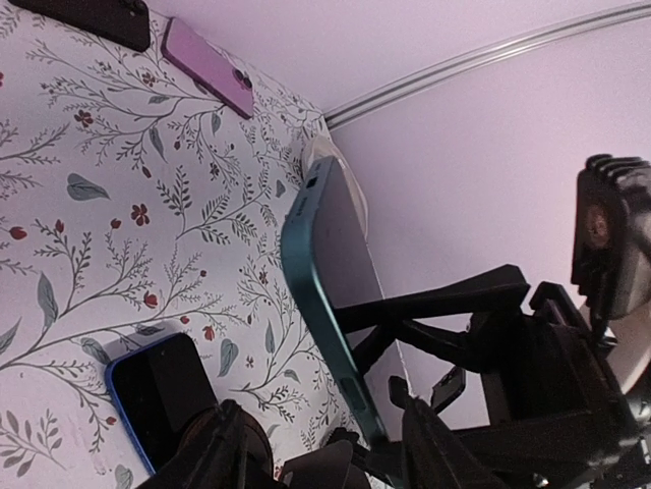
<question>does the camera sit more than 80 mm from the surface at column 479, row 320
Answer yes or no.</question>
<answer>Yes.</answer>
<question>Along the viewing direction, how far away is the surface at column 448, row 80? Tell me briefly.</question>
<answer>628 mm.</answer>
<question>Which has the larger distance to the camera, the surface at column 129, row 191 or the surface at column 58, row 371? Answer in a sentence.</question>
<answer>The surface at column 129, row 191 is further.</answer>
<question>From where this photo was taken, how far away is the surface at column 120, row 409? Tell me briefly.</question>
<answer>Around 152 mm.</answer>
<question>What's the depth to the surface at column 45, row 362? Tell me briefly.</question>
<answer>130 mm, roughly.</answer>
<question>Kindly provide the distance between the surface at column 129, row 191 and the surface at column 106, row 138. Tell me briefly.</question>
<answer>About 43 mm, straight-line.</answer>
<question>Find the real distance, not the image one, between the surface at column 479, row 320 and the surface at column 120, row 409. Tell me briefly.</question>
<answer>201 mm</answer>
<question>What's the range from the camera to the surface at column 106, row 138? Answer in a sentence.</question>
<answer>I'd estimate 206 mm.</answer>
